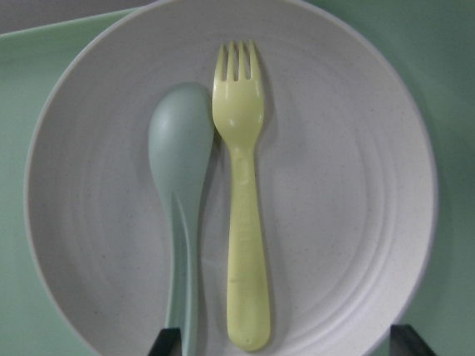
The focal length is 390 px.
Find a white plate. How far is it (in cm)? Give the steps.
Pixel: (345, 207)
Opposite edges: (26, 199), (436, 199)
Size in the image = 436 − 26 = 410 px
Physical size ≈ 20.2 cm
Distance from the camera = focal length × physical size ÷ size in the image = 390 × 20.2 ÷ 410 = 19.2 cm
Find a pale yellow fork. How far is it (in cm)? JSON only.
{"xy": [245, 207], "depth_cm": 20.1}
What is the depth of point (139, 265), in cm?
21.4
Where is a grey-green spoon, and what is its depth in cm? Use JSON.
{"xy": [182, 182], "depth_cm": 20.0}
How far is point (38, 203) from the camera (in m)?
0.20
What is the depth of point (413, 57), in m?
0.20
